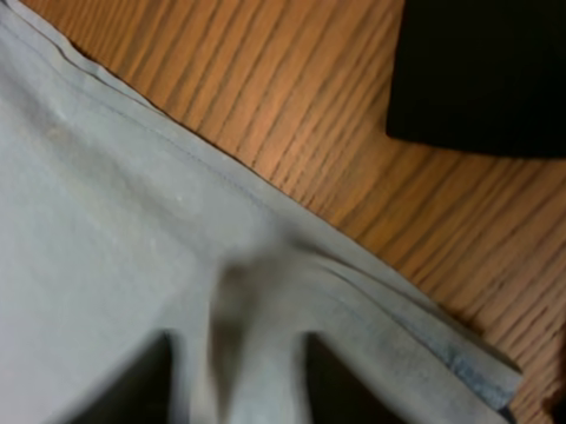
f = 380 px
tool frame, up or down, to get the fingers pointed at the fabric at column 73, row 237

down

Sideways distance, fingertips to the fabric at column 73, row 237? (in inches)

left by 3.5 in

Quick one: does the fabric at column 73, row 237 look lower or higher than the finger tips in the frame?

higher

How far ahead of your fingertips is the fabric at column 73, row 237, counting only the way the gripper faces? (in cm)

10.9 cm

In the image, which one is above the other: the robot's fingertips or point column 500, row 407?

the robot's fingertips

